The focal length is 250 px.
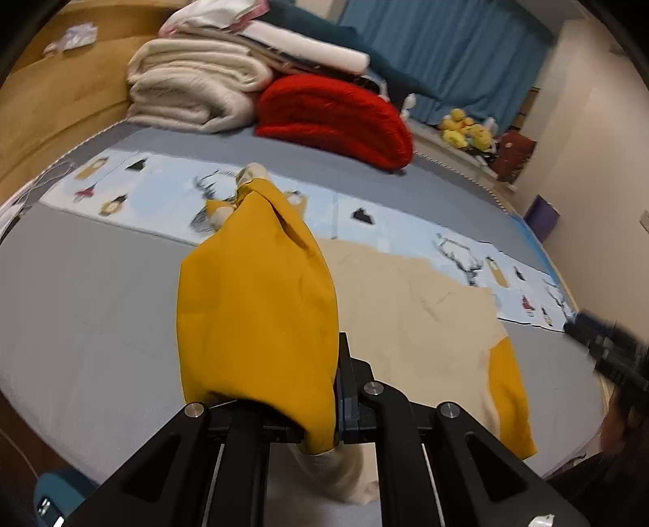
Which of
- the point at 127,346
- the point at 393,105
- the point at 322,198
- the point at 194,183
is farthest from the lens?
the point at 393,105

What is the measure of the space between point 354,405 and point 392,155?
89.1 cm

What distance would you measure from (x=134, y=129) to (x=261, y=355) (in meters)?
1.09

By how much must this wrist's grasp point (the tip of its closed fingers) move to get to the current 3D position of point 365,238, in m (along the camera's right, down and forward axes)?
(0.090, -0.113, 0.389)

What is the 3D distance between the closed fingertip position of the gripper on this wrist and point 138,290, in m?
0.31

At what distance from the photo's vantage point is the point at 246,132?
0.77 metres

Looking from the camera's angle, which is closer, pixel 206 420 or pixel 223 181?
pixel 206 420

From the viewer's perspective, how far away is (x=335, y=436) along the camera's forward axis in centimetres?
7.3

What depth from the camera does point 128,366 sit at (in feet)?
0.72

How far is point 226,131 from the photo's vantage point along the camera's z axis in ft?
2.43

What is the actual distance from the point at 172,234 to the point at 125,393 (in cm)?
27.5

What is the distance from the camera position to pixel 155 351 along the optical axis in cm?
24.6

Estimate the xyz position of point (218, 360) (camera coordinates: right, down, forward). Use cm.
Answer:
(-3.5, 2.8, 7.5)

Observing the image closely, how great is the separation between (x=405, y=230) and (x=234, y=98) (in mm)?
676

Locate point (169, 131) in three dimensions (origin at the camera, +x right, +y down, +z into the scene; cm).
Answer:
(-55.2, -51.9, 66.4)

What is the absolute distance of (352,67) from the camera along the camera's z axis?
0.64 meters

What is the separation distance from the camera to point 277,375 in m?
0.07

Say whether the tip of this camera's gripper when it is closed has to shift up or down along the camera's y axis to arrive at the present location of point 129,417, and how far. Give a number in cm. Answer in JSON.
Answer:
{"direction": "down", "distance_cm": 12.3}

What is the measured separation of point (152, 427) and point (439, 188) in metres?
1.15

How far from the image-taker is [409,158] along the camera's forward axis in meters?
0.80

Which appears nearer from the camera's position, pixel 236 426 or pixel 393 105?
pixel 236 426

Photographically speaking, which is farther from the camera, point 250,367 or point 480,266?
point 480,266

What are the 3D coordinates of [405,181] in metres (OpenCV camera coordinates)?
(0.309, -0.352, 0.849)

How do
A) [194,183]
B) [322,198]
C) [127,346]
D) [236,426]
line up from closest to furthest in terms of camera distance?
[236,426]
[127,346]
[194,183]
[322,198]

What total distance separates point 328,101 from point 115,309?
2.550ft

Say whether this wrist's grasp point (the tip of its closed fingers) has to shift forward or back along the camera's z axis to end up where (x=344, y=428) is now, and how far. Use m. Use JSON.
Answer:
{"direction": "back", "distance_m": 0.062}

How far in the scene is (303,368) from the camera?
3.01 inches
